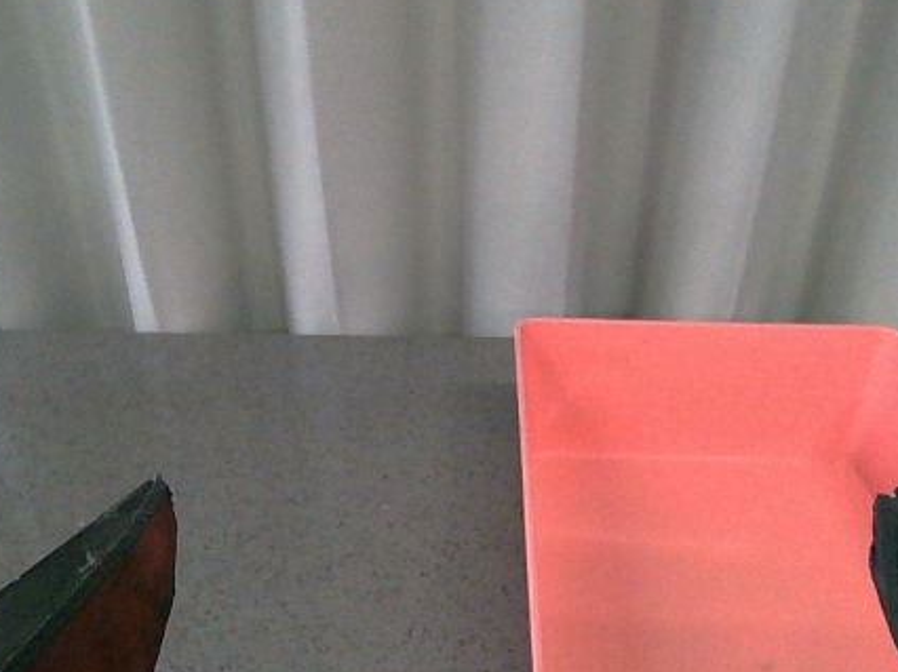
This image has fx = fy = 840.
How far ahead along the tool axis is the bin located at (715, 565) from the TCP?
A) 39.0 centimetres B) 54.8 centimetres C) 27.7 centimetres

C

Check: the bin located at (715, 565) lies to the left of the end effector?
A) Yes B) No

B

